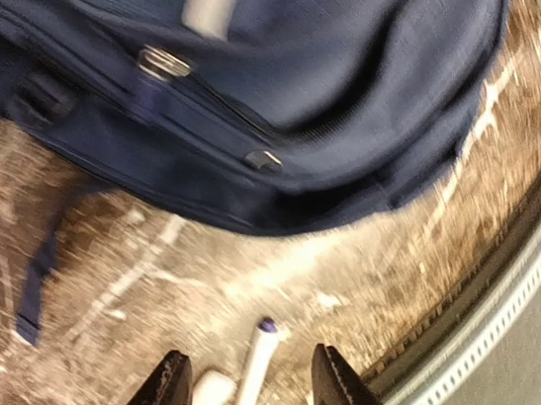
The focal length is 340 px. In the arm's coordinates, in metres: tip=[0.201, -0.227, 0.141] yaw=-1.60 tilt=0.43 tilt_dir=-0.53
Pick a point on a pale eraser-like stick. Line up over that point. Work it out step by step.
Pale eraser-like stick: at (212, 390)
Where the gripper would land: (208, 256)
Gap right in the picture ≈ -0.005 m
Gap up in the picture ≈ -0.101 m
Picture right, in the arm's axes = (cos(yaw), sin(yaw)) = (cos(-1.60), sin(-1.60)) = (-0.029, -1.000)
Picture up, in the arm's axes = (-sin(yaw), cos(yaw)) = (1.000, -0.029)
Move = gap right × picture right + gap up × picture up = -0.005 × (-0.029, -1.000) + (-0.101) × (1.000, -0.029) = (-0.101, 0.008) m
New position = tip + move = (0.201, -0.227) + (-0.101, 0.008) = (0.100, -0.219) m
Distance to move = √((-0.101)² + 0.008²) = 0.101 m
Already lined up (within 0.02 m)? 0.101 ≥ 0.02, so no
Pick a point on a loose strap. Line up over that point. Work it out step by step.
Loose strap: at (36, 277)
Where the gripper would land: (208, 256)
Gap right in the picture ≈ -0.123 m
Gap up in the picture ≈ -0.012 m
Picture right, in the arm's axes = (cos(yaw), sin(yaw)) = (cos(-1.60), sin(-1.60)) = (-0.029, -1.000)
Picture up, in the arm's axes = (-sin(yaw), cos(yaw)) = (1.000, -0.029)
Move = gap right × picture right + gap up × picture up = -0.123 × (-0.029, -1.000) + (-0.012) × (1.000, -0.029) = (-0.008, 0.123) m
New position = tip + move = (0.201, -0.227) + (-0.008, 0.123) = (0.193, -0.104) m
Distance to move = √((-0.008)² + 0.123²) = 0.123 m
Already lined up (within 0.02 m)? 0.123 ≥ 0.02, so no
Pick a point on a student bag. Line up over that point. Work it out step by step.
Student bag: at (312, 75)
Where the gripper would land: (208, 256)
Gap right in the picture ≈ 0.039 m
Gap up in the picture ≈ 0.099 m
Picture right, in the arm's axes = (cos(yaw), sin(yaw)) = (cos(-1.60), sin(-1.60)) = (-0.029, -1.000)
Picture up, in the arm's axes = (-sin(yaw), cos(yaw)) = (1.000, -0.029)
Move = gap right × picture right + gap up × picture up = 0.039 × (-0.029, -1.000) + 0.099 × (1.000, -0.029) = (0.098, -0.042) m
New position = tip + move = (0.201, -0.227) + (0.098, -0.042) = (0.299, -0.269) m
Distance to move = √(0.098² + (-0.042)²) = 0.107 m
Already lined up (within 0.02 m)? 0.107 ≥ 0.02, so no
